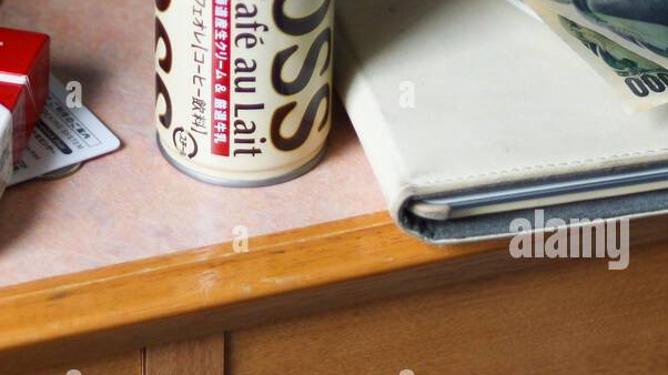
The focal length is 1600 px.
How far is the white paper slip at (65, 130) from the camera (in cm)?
73.5
